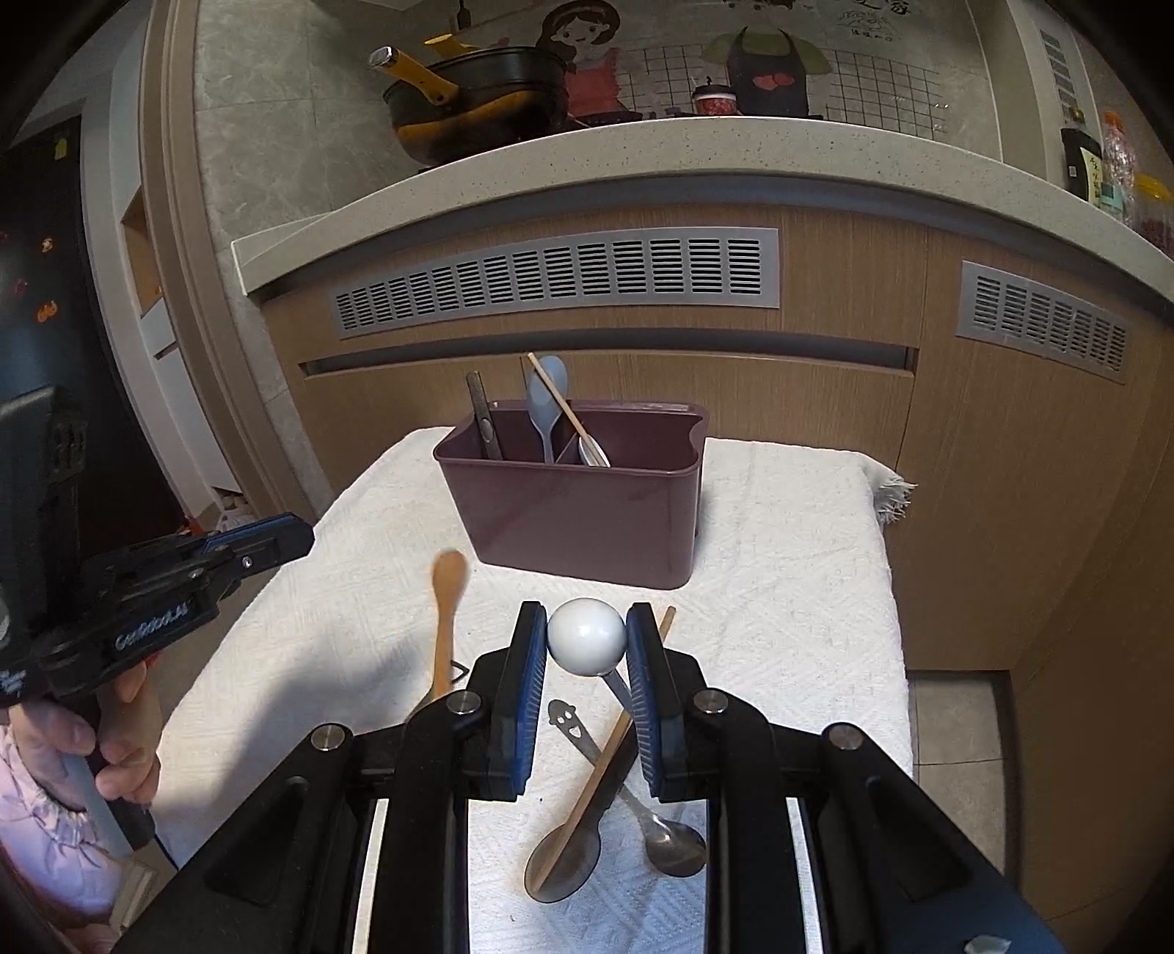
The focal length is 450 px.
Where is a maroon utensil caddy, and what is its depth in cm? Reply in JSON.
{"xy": [580, 507], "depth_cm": 29.6}
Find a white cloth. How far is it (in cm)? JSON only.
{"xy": [792, 588], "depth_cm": 30.2}
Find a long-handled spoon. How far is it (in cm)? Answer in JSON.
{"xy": [581, 854], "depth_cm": 17.3}
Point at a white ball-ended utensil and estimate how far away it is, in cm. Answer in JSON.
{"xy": [588, 635], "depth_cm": 11.0}
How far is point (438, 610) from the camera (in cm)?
33.4
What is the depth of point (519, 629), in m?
0.106
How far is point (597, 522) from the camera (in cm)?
30.0
